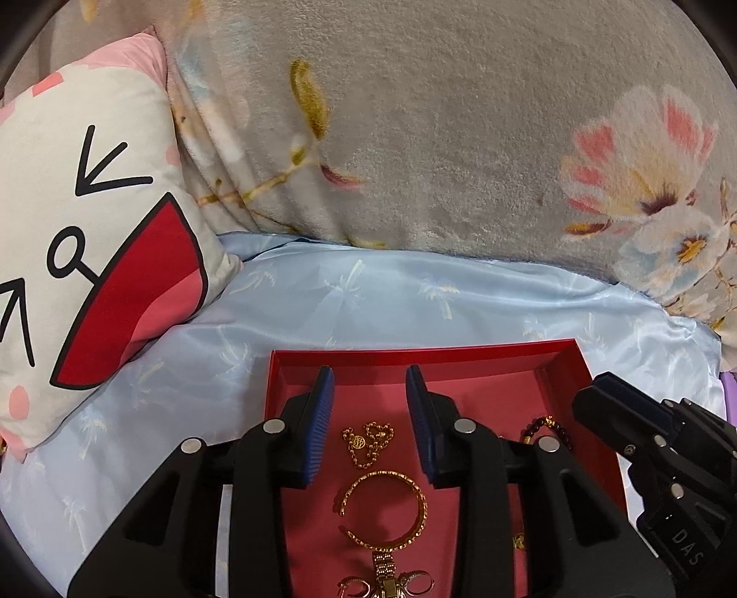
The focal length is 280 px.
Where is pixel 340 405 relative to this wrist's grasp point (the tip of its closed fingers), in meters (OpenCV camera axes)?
(-0.020, 0.043, 0.064)

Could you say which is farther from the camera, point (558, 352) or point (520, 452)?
point (558, 352)

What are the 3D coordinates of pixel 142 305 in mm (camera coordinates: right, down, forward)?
(-182, 5, 174)

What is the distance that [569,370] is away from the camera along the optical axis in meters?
0.197

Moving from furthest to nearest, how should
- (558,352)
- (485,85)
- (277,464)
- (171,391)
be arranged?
(558,352) → (171,391) → (485,85) → (277,464)

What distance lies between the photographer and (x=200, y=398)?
0.180 metres

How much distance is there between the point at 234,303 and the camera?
22.7 cm

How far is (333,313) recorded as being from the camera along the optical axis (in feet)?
0.774

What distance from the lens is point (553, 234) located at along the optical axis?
9.73 inches

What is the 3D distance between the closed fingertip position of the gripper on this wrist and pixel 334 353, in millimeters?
48

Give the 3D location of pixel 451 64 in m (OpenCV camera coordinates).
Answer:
(0.057, -0.163, 0.140)

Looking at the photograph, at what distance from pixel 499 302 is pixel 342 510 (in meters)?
0.230

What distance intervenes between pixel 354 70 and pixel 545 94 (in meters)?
0.142

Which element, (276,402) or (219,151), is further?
(219,151)

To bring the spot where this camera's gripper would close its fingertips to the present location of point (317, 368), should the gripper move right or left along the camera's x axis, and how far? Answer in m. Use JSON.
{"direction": "left", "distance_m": 0.034}

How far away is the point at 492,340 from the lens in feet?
0.767

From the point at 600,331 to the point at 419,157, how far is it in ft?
0.862

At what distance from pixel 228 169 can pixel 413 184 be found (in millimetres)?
188

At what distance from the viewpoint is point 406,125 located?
18.9 cm

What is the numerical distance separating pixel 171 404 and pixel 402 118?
11.25 inches

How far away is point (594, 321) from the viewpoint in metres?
0.241

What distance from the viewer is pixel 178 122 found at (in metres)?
0.214

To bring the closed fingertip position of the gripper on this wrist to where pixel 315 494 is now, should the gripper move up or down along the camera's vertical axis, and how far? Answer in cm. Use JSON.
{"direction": "down", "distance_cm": 9.3}

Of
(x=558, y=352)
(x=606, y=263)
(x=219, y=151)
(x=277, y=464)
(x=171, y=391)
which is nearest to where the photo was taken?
(x=277, y=464)

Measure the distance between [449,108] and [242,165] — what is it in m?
0.202

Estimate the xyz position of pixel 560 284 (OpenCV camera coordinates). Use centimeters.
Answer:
(21.3, -1.6, 26.3)
